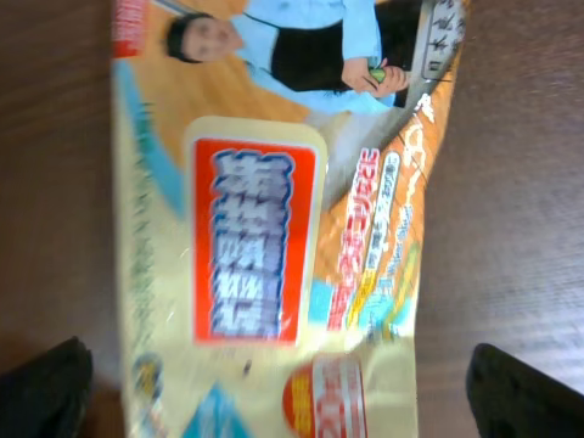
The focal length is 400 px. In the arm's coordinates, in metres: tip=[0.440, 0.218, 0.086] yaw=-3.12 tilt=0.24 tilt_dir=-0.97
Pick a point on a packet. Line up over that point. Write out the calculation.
Packet: pixel (271, 174)
Going straight down, the gripper lands at: (299, 272)
Gap right in the image ~ -0.010 m
Gap up in the image ~ 0.038 m
Image right, in the arm's axes = (cos(yaw), sin(yaw)) = (cos(-3.12), sin(-3.12)) = (-1.000, -0.022)
Image up, in the arm's axes = (-sin(yaw), cos(yaw)) = (0.022, -1.000)
Move = gap right * image right + gap up * image up = -0.010 * (-1.000, -0.022) + 0.038 * (0.022, -1.000) = (0.011, -0.038) m
Goal = tip + move = (0.440, 0.218) + (0.011, -0.038) = (0.451, 0.180) m
Length of the move = sqrt(0.011**2 + (-0.038)**2) = 0.040 m
Lined up before the move (within 0.02 m)? 0.040 >= 0.02, so no
